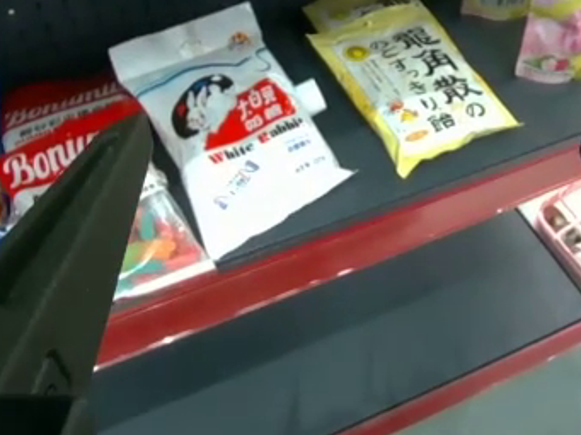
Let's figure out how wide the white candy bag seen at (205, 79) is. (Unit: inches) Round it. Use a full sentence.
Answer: Measured across, the white candy bag seen at (205, 79) comes to 5 in.
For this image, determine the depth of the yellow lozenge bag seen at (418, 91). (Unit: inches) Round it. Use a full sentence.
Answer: The distance from the camera to the yellow lozenge bag seen at (418, 91) is 21 in.
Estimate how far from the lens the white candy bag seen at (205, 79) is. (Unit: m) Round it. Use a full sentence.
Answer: The distance between the lens and the white candy bag seen at (205, 79) is 0.50 m.
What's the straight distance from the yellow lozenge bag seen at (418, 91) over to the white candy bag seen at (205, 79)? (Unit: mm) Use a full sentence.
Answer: A straight line from the yellow lozenge bag seen at (418, 91) to the white candy bag seen at (205, 79) would be 194 mm long.
